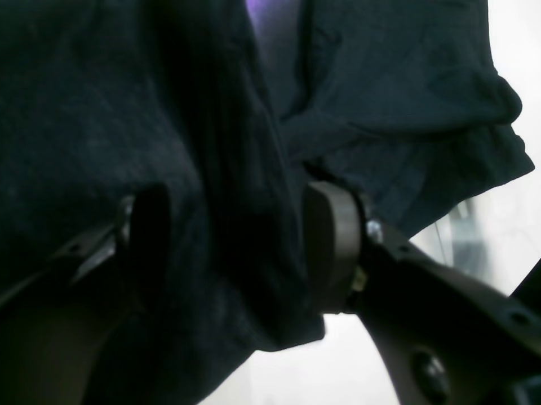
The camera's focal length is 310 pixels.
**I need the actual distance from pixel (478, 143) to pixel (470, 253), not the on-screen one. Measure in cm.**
9.6 centimetres

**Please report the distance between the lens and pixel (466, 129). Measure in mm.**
244 millimetres

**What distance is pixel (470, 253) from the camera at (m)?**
0.283 metres

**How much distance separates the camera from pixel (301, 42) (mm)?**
179 millimetres

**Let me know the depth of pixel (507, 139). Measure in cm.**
27.7 centimetres

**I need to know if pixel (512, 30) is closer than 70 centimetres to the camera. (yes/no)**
yes

